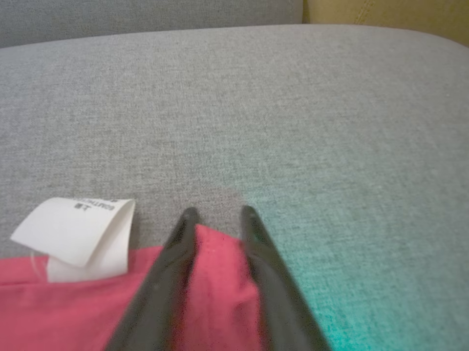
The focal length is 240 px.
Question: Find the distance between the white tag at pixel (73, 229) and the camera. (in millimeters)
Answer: The white tag at pixel (73, 229) sits about 81 mm away.

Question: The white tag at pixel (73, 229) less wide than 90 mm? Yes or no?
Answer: yes

